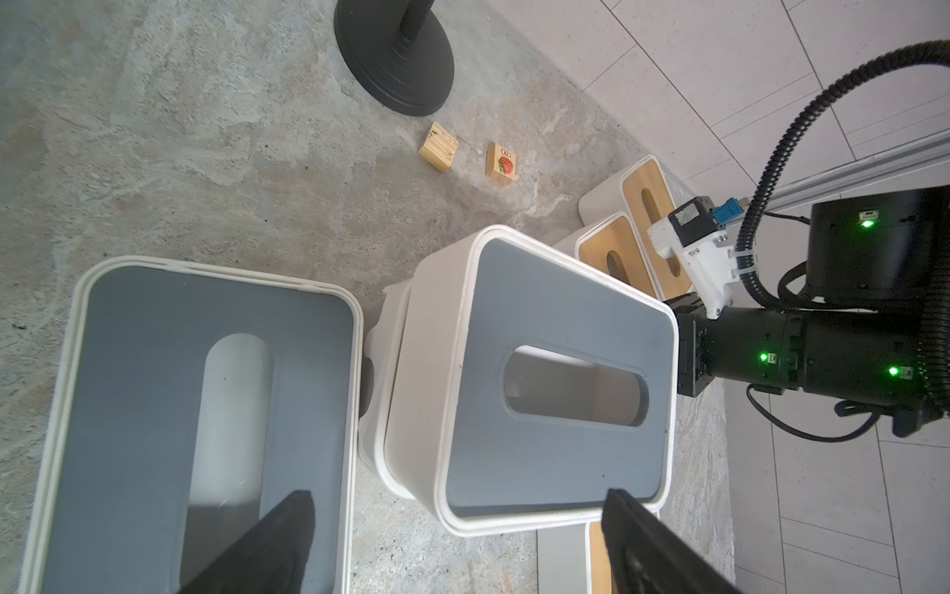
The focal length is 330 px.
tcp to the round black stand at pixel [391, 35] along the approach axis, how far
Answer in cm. 30.1 cm.
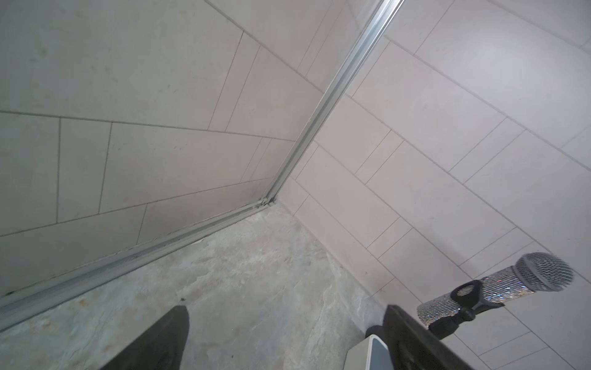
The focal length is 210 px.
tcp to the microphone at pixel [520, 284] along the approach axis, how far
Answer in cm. 14.8 cm.
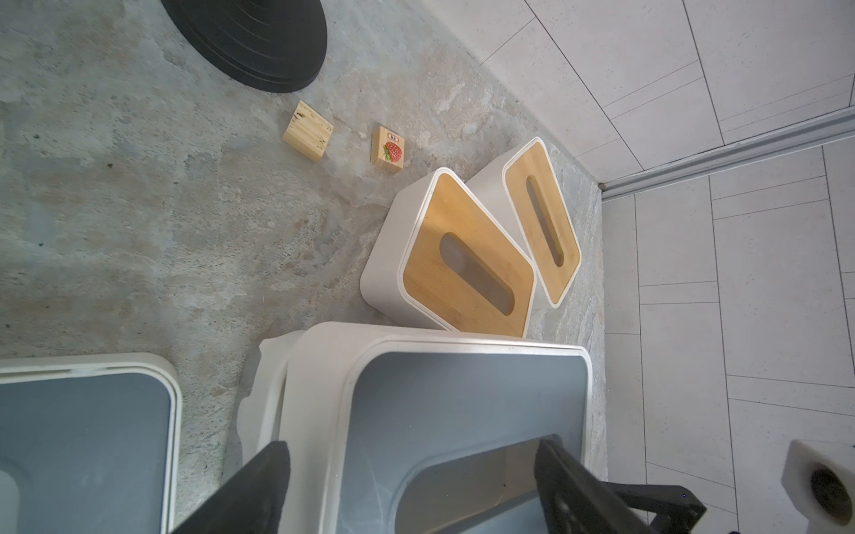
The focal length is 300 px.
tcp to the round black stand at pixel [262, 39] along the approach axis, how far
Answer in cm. 20.2 cm.
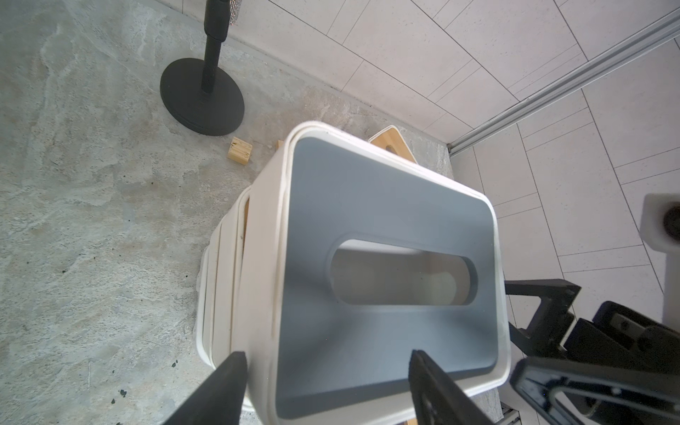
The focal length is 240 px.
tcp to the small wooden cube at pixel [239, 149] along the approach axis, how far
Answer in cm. 30.3 cm.
